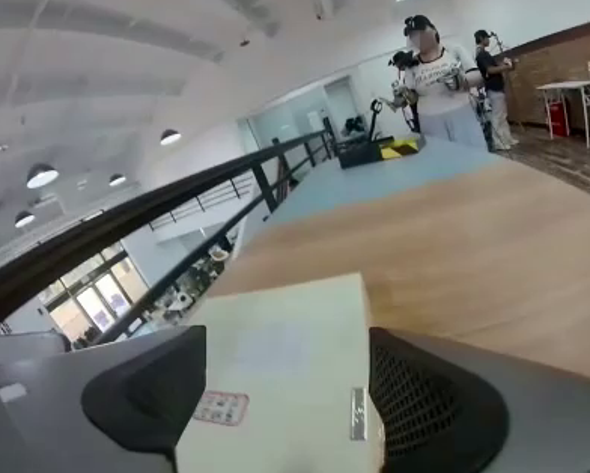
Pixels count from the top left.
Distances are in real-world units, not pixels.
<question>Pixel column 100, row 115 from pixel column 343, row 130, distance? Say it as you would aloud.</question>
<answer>six hundred twenty-eight centimetres</answer>
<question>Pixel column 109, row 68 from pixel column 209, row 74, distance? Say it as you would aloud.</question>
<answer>two hundred forty-six centimetres</answer>
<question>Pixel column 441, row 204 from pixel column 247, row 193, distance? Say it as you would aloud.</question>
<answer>six hundred nine centimetres</answer>
